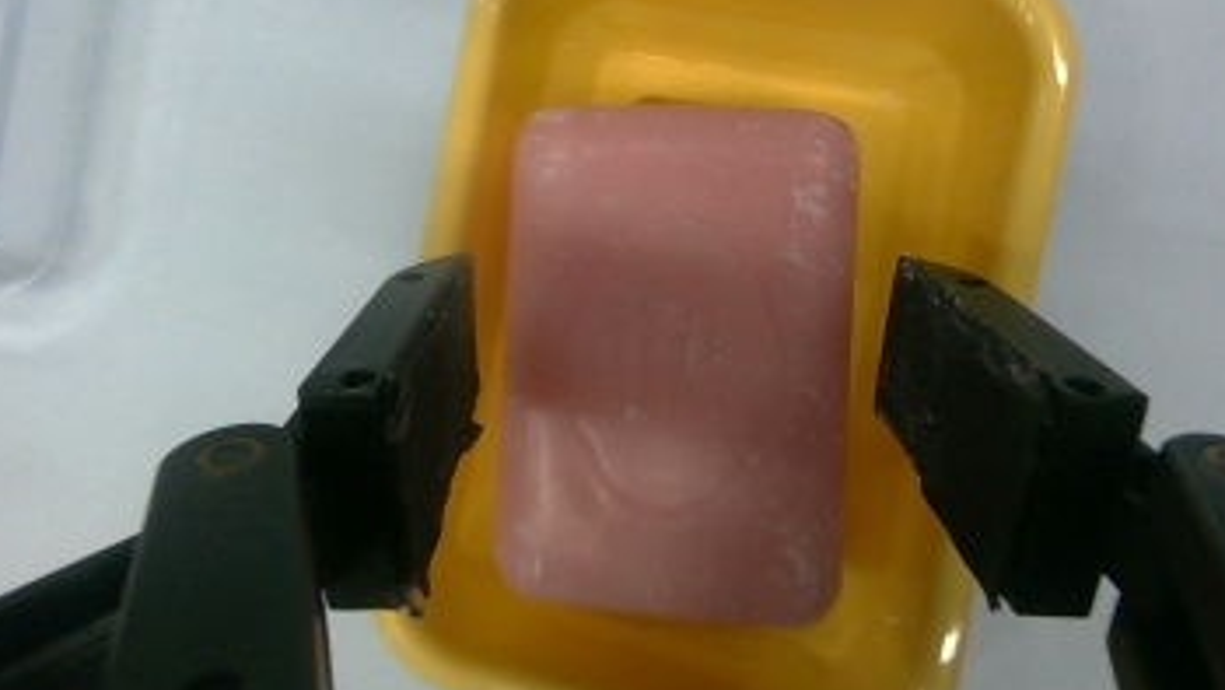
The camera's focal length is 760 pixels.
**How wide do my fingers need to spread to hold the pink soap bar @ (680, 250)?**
About 5.0 cm

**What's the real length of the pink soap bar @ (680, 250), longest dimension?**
About 7.6 cm

